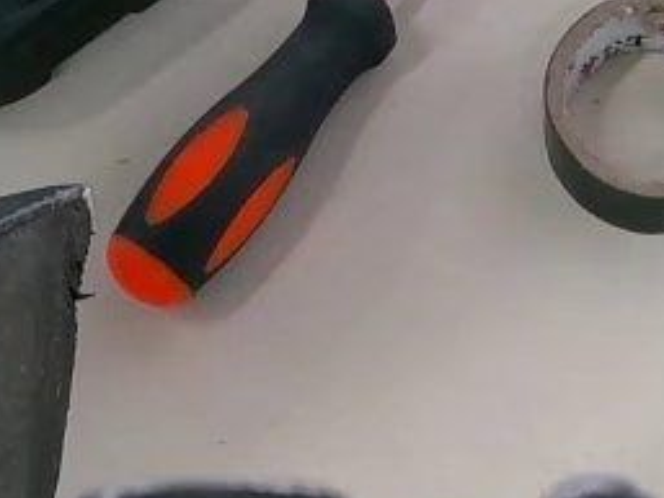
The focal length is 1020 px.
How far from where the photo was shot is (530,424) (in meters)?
0.218

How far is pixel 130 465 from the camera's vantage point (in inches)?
9.02

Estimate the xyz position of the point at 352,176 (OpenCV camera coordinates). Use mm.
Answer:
(5, -18, 249)

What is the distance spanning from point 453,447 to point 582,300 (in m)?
0.043

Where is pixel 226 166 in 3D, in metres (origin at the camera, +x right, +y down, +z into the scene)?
(-0.023, -0.018, 0.225)

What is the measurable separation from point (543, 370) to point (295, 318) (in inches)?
2.22

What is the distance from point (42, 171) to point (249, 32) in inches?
2.54

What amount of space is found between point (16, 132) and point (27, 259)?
0.648ft

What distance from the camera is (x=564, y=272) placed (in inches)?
9.07

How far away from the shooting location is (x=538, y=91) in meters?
0.250

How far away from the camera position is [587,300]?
227 millimetres

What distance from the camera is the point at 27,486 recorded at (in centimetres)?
8.1

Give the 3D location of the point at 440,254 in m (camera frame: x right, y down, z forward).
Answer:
(0.025, 0.001, 0.237)

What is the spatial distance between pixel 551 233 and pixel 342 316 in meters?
0.051

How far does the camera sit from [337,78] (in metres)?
0.244

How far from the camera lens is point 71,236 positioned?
3.88 inches

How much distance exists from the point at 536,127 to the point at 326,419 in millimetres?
85

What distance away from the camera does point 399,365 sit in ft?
0.748
